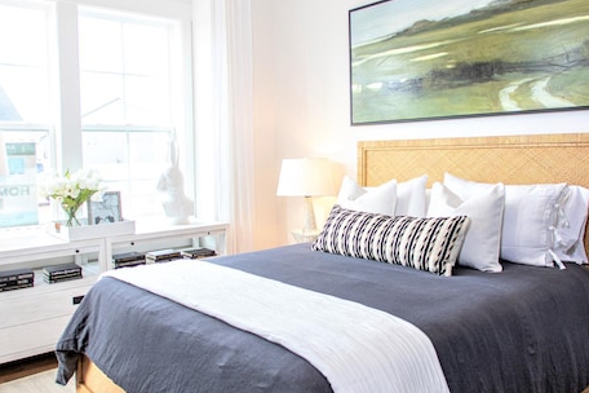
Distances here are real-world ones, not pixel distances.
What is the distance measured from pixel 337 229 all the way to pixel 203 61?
2.13 meters

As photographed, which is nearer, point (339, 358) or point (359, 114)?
point (339, 358)

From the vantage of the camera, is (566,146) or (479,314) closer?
(479,314)

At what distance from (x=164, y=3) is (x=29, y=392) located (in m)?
2.89

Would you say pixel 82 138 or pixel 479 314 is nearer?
pixel 479 314

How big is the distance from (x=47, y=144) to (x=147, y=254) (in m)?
1.04

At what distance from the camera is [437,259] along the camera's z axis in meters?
2.28

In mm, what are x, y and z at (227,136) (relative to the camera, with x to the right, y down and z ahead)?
(-510, -462, 4028)

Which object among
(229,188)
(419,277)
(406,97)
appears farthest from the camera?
(229,188)

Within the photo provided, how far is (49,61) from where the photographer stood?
3671 millimetres

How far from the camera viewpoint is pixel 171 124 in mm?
4315

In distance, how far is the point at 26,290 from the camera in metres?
3.06

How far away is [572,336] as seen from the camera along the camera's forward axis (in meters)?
2.08

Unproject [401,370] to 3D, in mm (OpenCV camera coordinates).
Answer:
(298, 485, 1470)

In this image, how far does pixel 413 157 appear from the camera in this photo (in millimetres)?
3235

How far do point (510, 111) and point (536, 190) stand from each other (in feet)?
1.78

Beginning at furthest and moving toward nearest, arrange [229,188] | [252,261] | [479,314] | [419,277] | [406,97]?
1. [229,188]
2. [406,97]
3. [252,261]
4. [419,277]
5. [479,314]

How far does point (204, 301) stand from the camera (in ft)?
6.25

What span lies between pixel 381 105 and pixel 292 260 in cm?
137

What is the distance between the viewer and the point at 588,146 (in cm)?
246

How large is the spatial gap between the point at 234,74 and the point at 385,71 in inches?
48.9

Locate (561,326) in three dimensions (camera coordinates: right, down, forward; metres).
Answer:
(1.04, 0.51, 2.04)

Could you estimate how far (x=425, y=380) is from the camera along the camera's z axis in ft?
4.97
